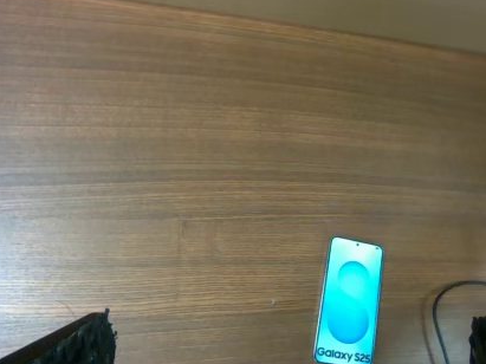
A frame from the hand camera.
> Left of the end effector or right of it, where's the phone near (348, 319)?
Going by the photo, right.
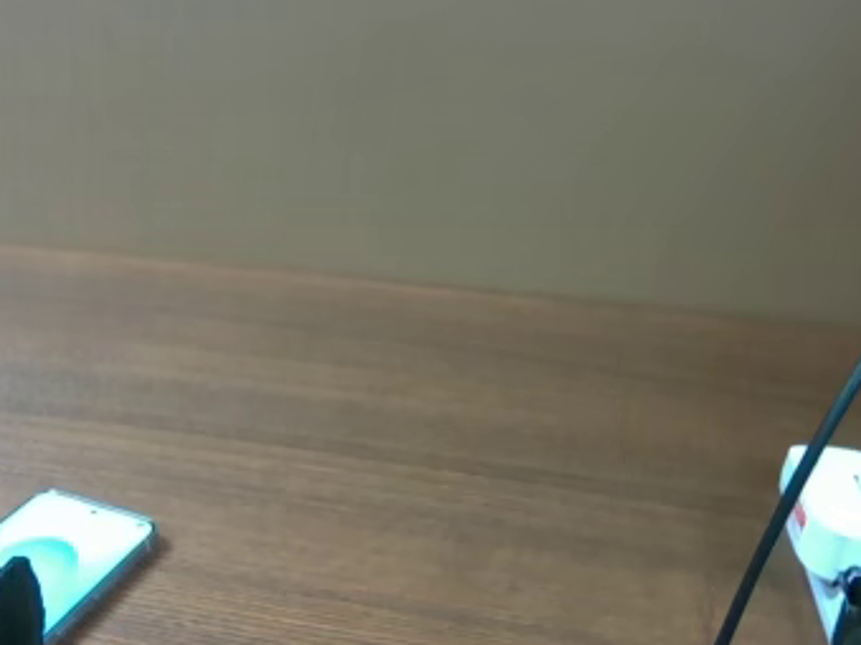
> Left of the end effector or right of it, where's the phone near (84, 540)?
Going by the photo, left.
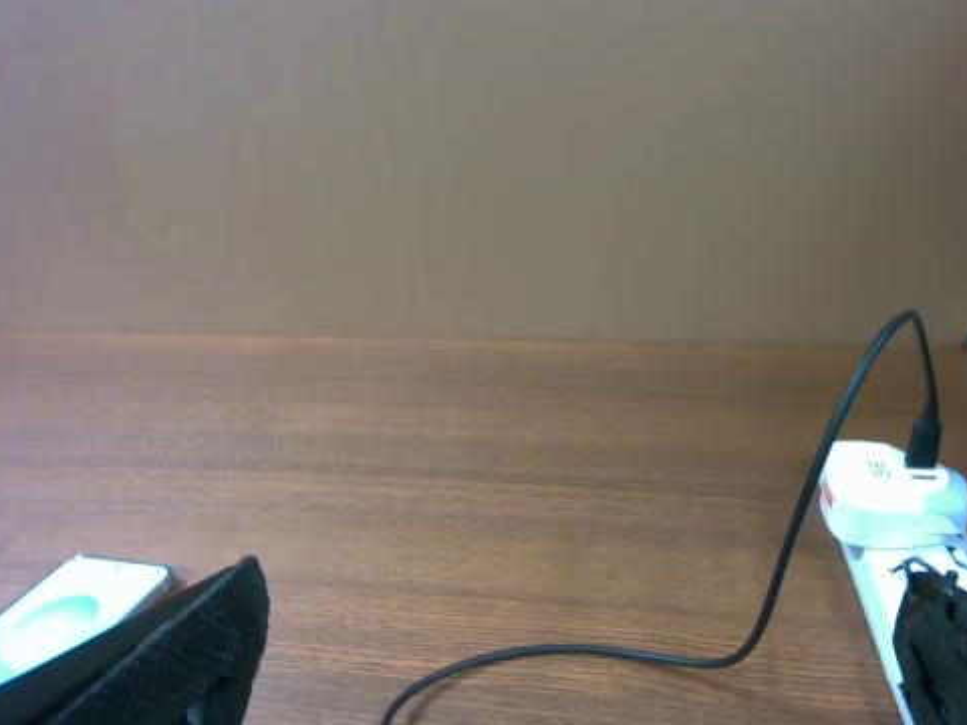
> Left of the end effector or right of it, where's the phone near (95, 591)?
Going by the photo, left.
